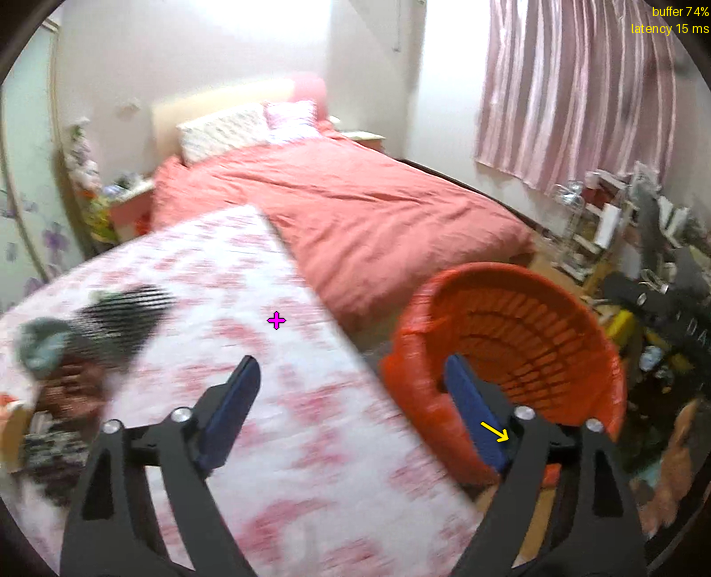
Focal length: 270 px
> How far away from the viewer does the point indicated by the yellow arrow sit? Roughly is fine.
~6 cm.
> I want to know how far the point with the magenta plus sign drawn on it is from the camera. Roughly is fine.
~23 cm.
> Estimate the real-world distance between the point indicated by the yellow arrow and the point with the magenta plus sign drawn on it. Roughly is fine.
~20 cm.
